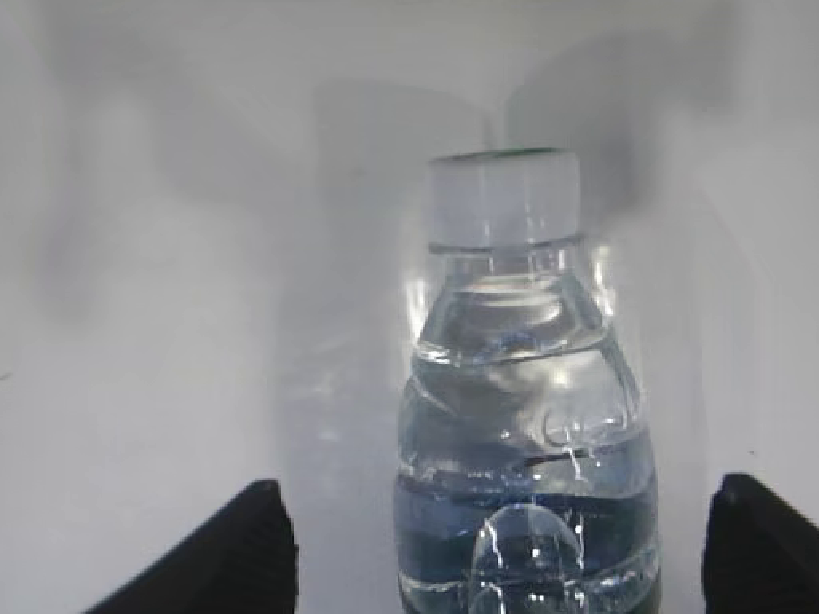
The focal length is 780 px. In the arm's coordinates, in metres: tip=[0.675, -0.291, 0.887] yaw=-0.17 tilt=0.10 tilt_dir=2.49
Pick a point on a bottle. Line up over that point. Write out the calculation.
Bottle: pixel (530, 509)
Where the gripper would land: (506, 401)
Error right in the image ≈ 0.006 m
Error up in the image ≈ -0.021 m
Image right, in the arm's axes = (cos(yaw), sin(yaw)) = (cos(-0.17), sin(-0.17)) = (0.986, -0.169)
Image up, in the arm's axes = (-sin(yaw), cos(yaw)) = (0.169, 0.986)
Move = error right · image right + error up · image up = 0.006 · (0.986, -0.169) + (-0.021) · (0.169, 0.986) = (0.002, -0.022) m
Goal = tip + move = (0.675, -0.291) + (0.002, -0.022) = (0.677, -0.313) m
Length of the move = √(0.002² + (-0.022)²) = 0.022 m
Lined up before the move (within 0.02 m)? 0.022 ≥ 0.02, so no
